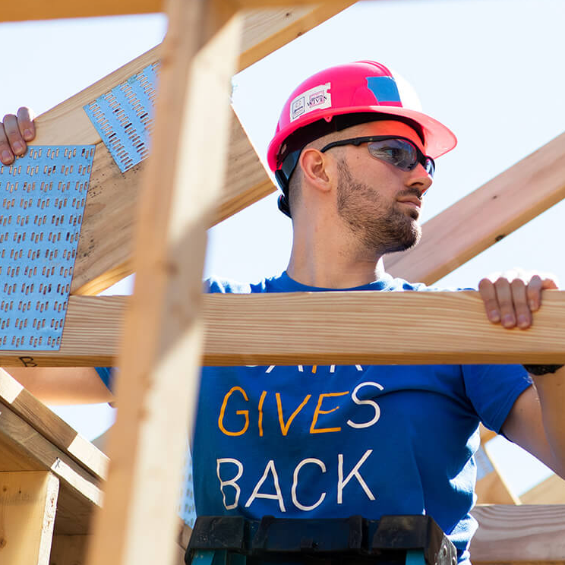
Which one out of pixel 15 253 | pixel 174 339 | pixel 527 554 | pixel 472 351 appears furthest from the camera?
pixel 527 554

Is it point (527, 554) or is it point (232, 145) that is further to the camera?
point (527, 554)

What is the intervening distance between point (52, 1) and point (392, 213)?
1778 mm

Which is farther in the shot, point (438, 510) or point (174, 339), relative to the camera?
point (438, 510)

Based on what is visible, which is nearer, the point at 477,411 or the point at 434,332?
the point at 434,332

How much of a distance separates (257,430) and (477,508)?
1481mm

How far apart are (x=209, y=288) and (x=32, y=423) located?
714mm

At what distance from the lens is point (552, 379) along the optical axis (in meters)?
2.18

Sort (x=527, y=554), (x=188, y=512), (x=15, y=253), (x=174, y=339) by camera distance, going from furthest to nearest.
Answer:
(x=527, y=554)
(x=188, y=512)
(x=15, y=253)
(x=174, y=339)

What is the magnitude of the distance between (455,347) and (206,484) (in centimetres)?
93

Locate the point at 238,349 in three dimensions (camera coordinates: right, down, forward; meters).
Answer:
(-0.09, 0.14, 1.99)

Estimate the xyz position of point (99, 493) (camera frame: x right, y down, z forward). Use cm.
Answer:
(-49, 56, 261)

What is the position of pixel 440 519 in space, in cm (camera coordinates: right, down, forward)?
(39, 58, 239)

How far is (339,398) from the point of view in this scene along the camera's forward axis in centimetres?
246

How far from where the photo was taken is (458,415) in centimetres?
248

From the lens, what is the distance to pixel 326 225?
3.10 m

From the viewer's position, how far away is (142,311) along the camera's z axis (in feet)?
3.47

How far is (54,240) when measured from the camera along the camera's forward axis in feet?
7.66

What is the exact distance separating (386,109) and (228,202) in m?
0.85

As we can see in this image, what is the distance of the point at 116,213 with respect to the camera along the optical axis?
2.38 meters

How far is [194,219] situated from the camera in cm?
112

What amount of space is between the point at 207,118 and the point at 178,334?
0.90 ft

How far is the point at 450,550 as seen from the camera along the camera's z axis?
2090 mm
